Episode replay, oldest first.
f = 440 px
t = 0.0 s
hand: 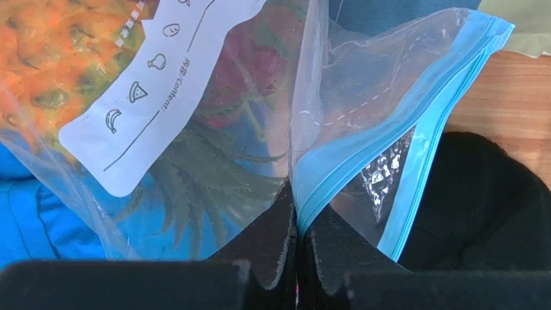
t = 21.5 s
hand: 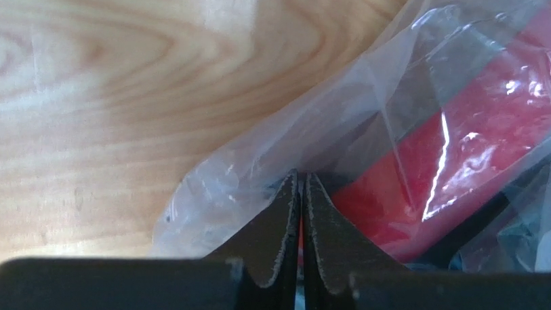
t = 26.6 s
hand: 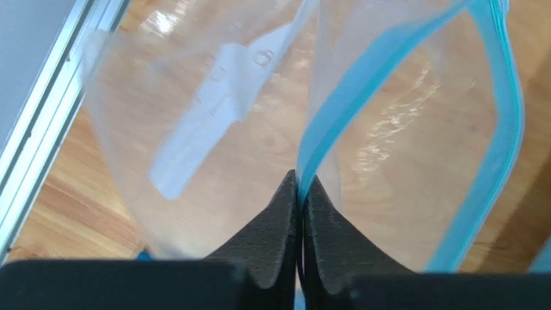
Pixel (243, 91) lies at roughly 13.0 inches from the camera.
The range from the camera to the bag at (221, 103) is 13.1 inches.
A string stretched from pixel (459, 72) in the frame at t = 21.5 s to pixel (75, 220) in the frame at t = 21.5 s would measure 5.4 inches.
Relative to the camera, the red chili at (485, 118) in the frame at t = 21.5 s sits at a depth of 5.3 inches.
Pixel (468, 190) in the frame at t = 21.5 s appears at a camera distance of 5.3 inches.
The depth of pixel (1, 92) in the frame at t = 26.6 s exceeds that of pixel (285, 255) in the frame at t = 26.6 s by 9.9 inches.
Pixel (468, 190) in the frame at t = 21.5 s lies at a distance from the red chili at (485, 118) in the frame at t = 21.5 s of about 0.9 inches.
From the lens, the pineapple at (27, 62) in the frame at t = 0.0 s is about 9.3 inches away.
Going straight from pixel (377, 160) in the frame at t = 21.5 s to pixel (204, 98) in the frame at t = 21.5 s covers 2.3 inches.
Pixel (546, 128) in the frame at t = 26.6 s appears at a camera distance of 12.7 inches.
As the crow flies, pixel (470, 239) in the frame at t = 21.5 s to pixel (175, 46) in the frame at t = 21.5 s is 4.7 inches.
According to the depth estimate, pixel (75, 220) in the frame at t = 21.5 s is 6.1 inches from the camera.
